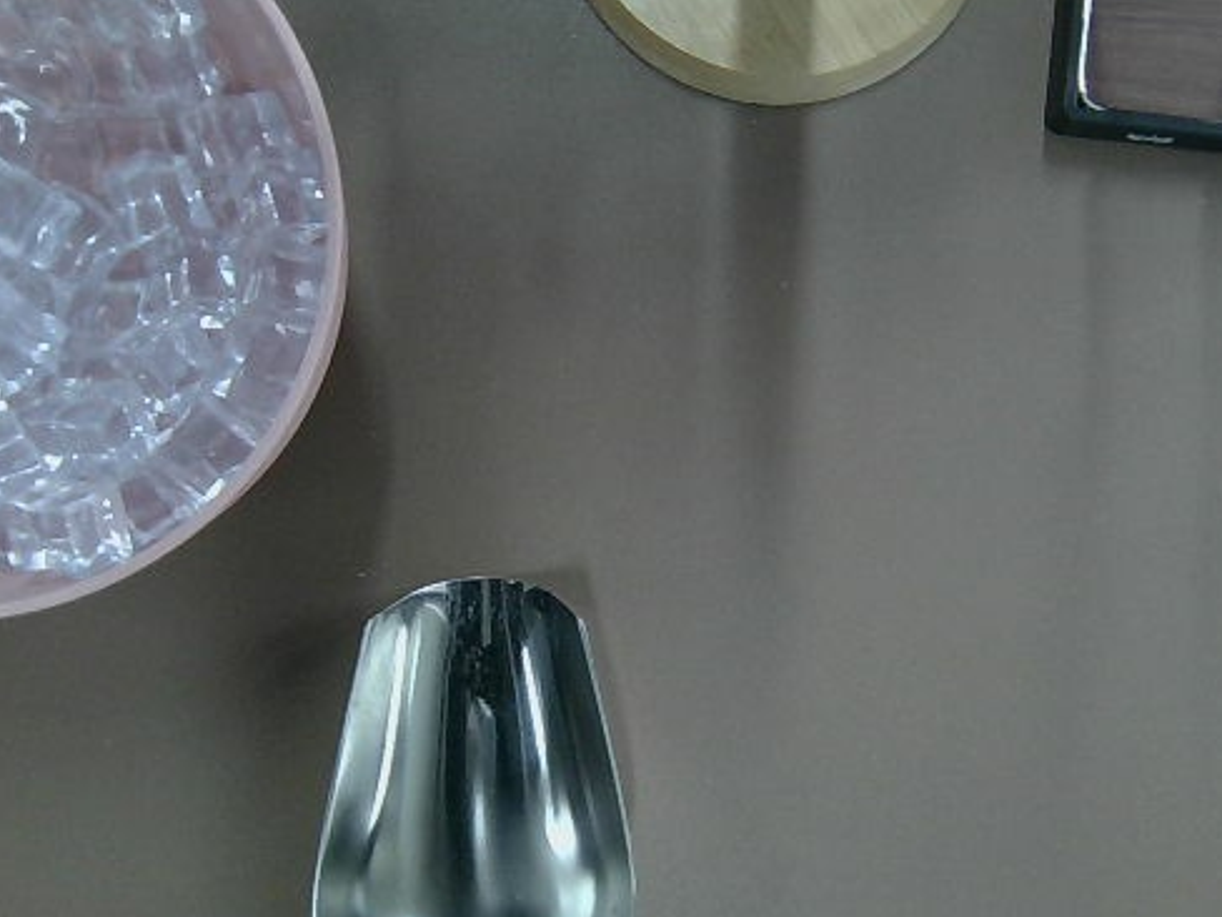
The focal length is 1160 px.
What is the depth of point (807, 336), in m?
0.392
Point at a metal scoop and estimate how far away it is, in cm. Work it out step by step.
Pixel: (477, 878)
Opposite edges: (320, 839), (631, 878)
Span in the image = √((631 − 320)² + (878 − 839)²) = 313 px
Real span ≈ 9.6 cm
Depth = focal length × real span ÷ span in the image = 1160 × 9.6 ÷ 313 = 35.6 cm
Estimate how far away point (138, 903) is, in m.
0.383
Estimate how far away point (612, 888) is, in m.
0.363
